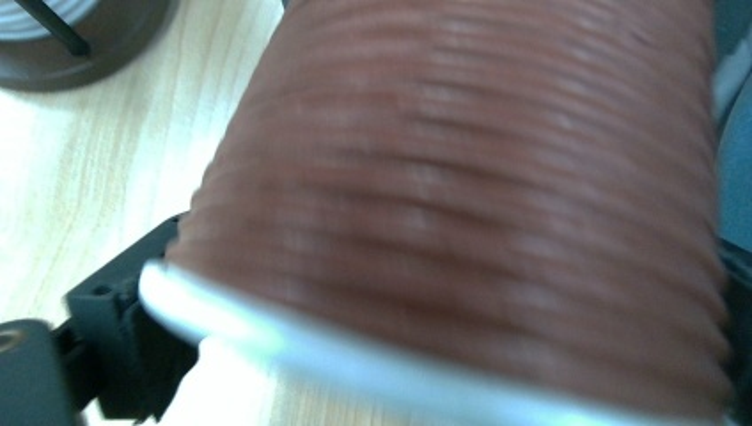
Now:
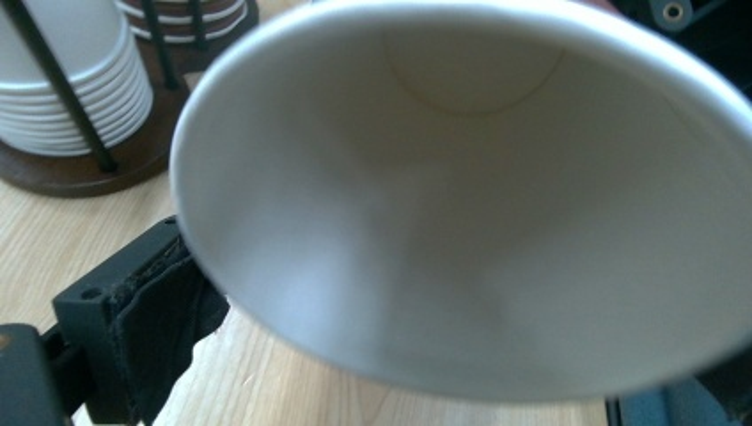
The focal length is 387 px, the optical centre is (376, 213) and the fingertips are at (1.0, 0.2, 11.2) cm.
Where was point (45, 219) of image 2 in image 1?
[32, 119]
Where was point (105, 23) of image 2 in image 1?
out of view
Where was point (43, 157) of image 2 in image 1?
[3, 43]
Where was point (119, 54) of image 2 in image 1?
out of view
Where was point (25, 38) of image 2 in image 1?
out of view
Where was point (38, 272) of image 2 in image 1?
[42, 179]
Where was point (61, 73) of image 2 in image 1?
out of view
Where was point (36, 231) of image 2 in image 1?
[27, 135]
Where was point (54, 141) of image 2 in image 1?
[3, 19]
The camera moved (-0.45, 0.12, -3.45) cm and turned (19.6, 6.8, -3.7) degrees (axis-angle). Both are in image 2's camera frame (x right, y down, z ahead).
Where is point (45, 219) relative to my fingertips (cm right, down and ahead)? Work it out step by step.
Match in image 1: (32, 119)
Lens distortion: small
With the camera's turn undone = (32, 119) rotated by (-19.6, -6.8, 3.7) degrees = (-42, 225)
Shift in x = -42 - 45 = -87 px
Pixels from centre = -42 - 376 = -418 px
Depth = (focal length * move right - pixels from centre * move ahead) / shift = (387 * (-0.45) - (-418) * (-3.45)) / (-87) = (-174.15 - 1442.1) / (-87) = -1616.25 / (-87) = 18.6 cm
Right of the camera ≈ -16.1 cm
Down from the camera ≈ 0.3 cm
Offset = (right, down, depth) - fingertips = (-16.1, 0.3, 18.6) - (1.0, 0.2, 11.2) = (-17.1, 0.1, 7.4) cm
Is that point where the fingertips would close? no
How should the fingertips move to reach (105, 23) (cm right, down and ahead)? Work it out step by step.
Match in image 1: out of view, so can't triangulate
Depth by eye ≈ 16.7 cm
Right of the camera = (x - centre x) * depth / focal length = (105 - 376) * 16.7 / 387 = -11.7 cm
Down from the camera = (y - centre y) * depth / focal length = (23 - 213) * 16.7 / 387 = -8.2 cm
Offset = (right, down, depth) - fingertips = (-11.7, -8.2, 16.7) - (1.0, 0.2, 11.2) = (-12.7, -8.4, 5.5) cm
Is that point where the fingertips would close? no
